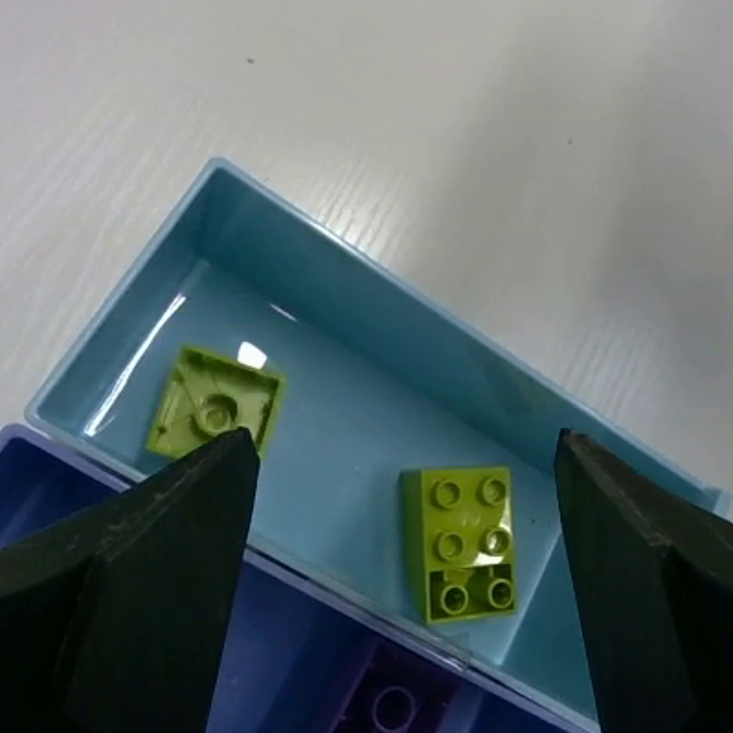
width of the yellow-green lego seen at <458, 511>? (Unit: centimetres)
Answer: It measures about 3 centimetres.
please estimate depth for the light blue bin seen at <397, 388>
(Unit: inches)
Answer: The depth is 10 inches.
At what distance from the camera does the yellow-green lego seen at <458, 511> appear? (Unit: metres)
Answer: About 0.23 metres.
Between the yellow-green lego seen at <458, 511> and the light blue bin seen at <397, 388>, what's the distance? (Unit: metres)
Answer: 0.05 metres
